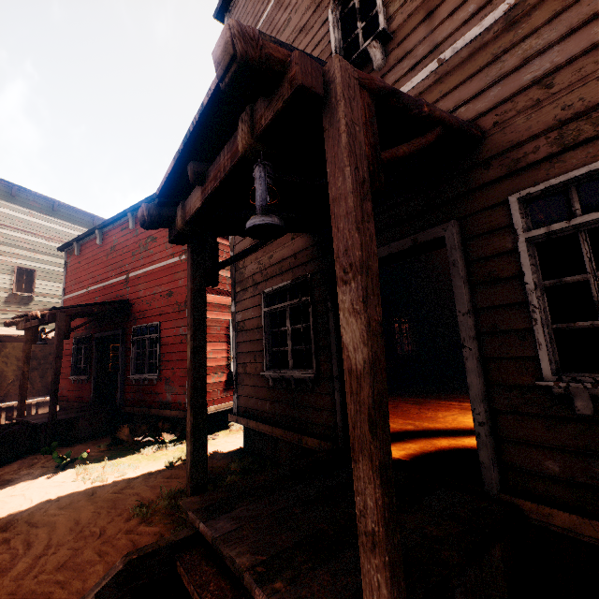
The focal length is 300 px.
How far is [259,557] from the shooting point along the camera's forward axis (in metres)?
1.82

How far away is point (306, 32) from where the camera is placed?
4.92 m

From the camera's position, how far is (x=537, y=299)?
228 centimetres

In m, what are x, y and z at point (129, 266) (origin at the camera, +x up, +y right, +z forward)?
(1.07, -5.46, 9.62)

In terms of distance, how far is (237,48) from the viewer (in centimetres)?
129

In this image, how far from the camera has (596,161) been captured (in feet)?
6.79

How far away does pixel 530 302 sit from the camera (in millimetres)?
2295

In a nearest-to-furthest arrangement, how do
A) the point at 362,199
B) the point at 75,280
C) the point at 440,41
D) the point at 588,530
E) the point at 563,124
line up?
the point at 362,199, the point at 588,530, the point at 563,124, the point at 440,41, the point at 75,280

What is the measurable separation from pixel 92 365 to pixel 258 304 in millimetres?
8089

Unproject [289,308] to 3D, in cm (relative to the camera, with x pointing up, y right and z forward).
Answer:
(-15, -16, 495)

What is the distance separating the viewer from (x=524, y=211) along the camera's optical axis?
2.42 meters

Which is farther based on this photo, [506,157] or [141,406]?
[141,406]

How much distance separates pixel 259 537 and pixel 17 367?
17549 millimetres

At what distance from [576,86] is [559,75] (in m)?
0.19

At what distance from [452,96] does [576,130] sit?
118cm

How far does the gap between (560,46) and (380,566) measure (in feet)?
11.7

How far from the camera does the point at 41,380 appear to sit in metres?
14.7

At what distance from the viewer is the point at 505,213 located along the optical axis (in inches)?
98.3

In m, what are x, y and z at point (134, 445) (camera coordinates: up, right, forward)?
(-3.36, -3.79, 6.87)

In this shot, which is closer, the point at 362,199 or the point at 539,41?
the point at 362,199

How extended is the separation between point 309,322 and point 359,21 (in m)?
4.23

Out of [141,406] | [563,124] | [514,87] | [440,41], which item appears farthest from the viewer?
[141,406]
